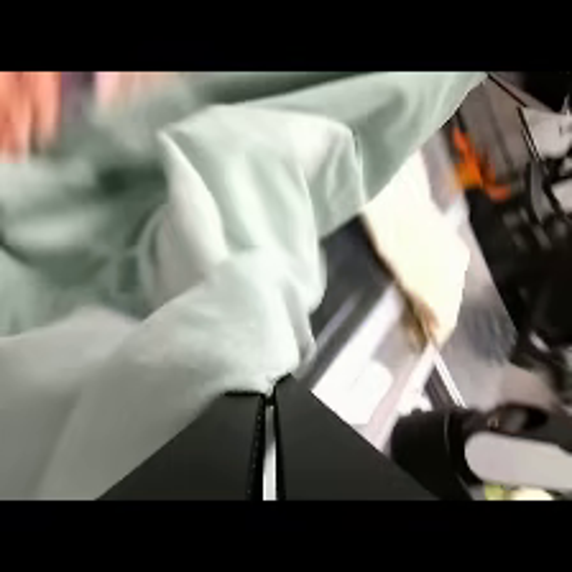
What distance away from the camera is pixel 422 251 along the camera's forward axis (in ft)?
2.77

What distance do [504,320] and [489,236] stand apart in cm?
88.4

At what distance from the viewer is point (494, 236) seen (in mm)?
1927

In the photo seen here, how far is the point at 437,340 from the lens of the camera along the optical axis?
0.88 m

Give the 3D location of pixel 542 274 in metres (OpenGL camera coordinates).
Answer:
(0.800, 0.061, -1.779)

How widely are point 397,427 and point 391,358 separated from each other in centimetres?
11.3

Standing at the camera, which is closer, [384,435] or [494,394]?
[384,435]

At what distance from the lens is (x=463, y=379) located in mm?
927

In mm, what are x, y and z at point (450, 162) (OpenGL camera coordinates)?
(328, 238, -1094)

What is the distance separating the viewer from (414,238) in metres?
0.83

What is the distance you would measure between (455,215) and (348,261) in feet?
1.23

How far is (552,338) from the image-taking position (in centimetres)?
183.2

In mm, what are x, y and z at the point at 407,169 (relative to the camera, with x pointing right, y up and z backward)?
(192, 172, -838)

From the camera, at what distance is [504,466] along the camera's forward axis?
0.62 metres

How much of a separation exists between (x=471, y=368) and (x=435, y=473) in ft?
1.10

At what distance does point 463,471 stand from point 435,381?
20.5cm

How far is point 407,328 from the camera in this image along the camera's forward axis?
85.6 centimetres

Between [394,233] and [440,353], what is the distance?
0.20 m

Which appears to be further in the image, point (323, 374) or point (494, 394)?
point (494, 394)

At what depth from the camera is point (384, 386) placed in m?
0.77
